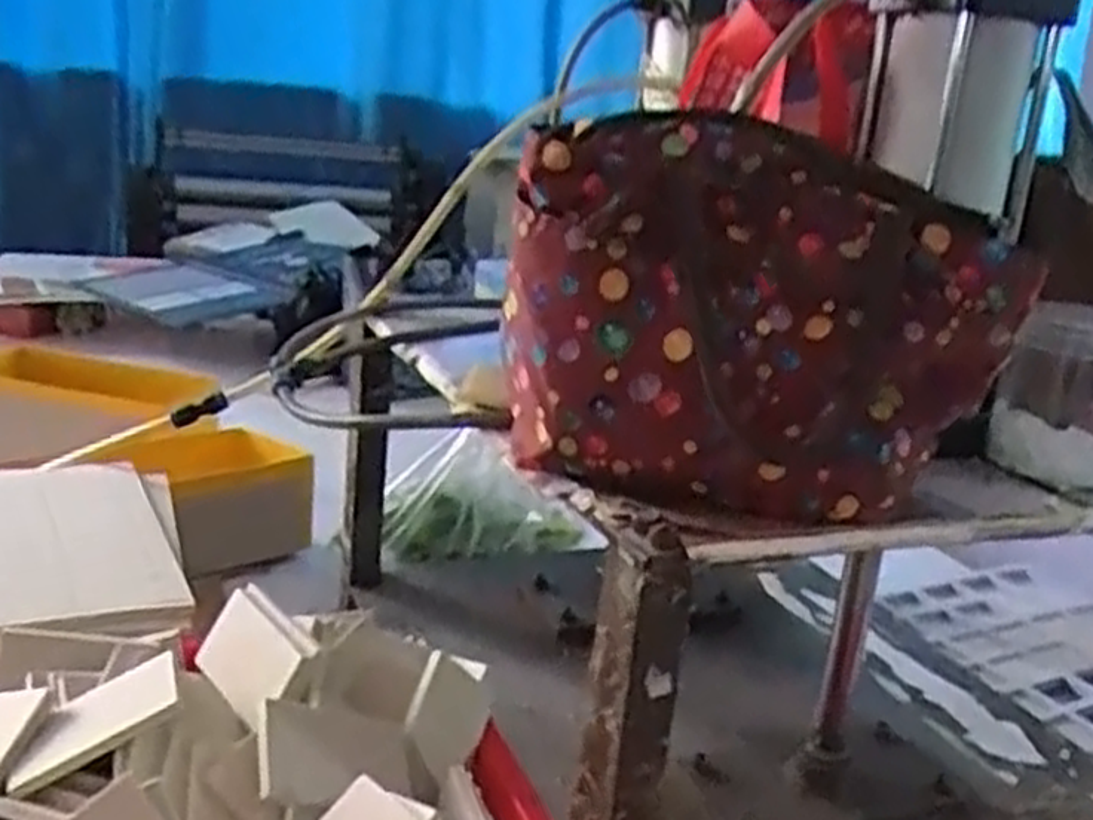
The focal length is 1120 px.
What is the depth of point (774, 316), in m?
0.55
